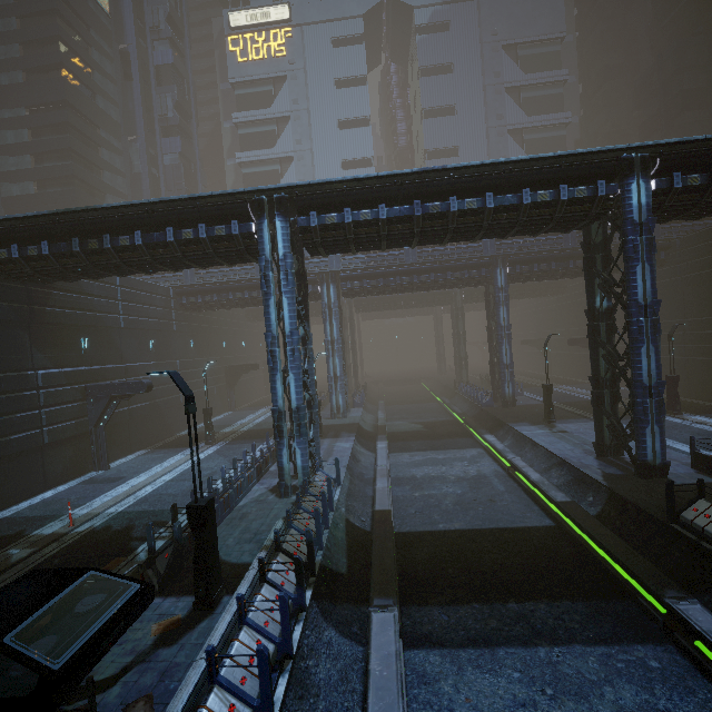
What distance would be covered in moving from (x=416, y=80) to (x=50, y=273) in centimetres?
5947

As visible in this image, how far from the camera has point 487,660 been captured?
25.2 feet

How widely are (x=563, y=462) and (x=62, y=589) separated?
1765 cm

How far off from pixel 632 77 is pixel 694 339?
4681 cm

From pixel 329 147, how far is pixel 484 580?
5800 centimetres

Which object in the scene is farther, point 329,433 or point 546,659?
point 329,433

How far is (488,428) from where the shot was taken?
2555 cm

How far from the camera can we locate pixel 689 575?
914 cm

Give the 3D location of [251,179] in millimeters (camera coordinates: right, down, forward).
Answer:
(-16098, -27289, 55094)

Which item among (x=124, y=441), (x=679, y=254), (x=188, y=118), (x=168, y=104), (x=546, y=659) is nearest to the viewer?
(x=546, y=659)

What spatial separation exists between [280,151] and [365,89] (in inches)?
609

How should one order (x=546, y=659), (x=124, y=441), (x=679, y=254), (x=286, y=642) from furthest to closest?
(x=679, y=254)
(x=124, y=441)
(x=546, y=659)
(x=286, y=642)

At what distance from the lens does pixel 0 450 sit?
15.4 meters

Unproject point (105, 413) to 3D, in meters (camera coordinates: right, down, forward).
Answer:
(-14.20, 3.24, 20.16)

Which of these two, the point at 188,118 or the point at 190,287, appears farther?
the point at 188,118

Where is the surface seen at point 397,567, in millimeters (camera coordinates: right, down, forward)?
(1298, 6595, 11078)

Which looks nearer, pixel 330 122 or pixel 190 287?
pixel 190 287

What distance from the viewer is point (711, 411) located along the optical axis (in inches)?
886

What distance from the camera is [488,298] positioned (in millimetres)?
30609

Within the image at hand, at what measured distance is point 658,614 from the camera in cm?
826

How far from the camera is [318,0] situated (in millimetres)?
52938

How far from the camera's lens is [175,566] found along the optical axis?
9.69m

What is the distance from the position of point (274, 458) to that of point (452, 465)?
382 inches
